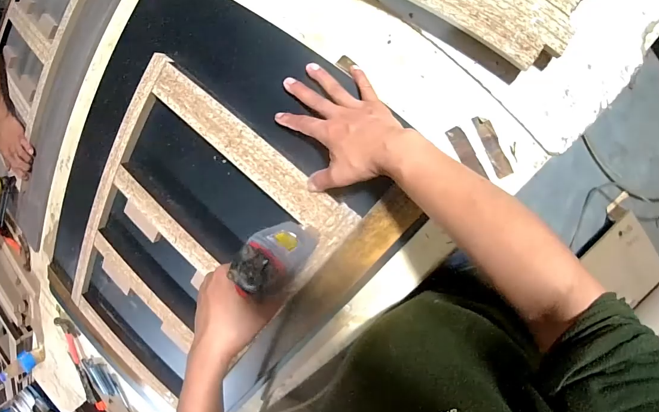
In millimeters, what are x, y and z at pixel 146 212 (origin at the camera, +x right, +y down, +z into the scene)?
(-282, 3, 518)

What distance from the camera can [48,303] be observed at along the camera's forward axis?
784 millimetres

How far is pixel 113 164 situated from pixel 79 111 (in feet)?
0.642

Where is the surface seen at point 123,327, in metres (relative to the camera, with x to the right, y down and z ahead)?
(-0.424, 0.233, 0.635)

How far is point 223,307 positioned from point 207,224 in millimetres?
217

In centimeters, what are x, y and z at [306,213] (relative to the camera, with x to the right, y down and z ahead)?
(-2.8, 0.9, 43.6)

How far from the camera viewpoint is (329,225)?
1.406 feet

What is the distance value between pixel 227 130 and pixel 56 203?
54.6 centimetres

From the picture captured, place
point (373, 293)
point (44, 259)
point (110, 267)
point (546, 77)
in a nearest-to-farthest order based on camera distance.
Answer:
point (546, 77) < point (373, 293) < point (110, 267) < point (44, 259)

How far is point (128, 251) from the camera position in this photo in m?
0.562

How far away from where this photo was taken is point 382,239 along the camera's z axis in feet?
1.368

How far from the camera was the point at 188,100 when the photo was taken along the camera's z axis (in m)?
0.453

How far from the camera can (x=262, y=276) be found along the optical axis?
0.974ft

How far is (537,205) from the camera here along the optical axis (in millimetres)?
1146

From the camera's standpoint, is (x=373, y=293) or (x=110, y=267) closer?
(x=373, y=293)

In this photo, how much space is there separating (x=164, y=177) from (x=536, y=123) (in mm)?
513

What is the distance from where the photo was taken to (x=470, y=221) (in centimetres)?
26.9

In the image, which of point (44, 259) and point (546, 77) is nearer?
point (546, 77)

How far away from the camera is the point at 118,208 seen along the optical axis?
559 mm

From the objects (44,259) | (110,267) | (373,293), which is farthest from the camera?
(44,259)

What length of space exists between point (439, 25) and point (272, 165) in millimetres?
257

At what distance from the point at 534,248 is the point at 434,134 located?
0.208 m
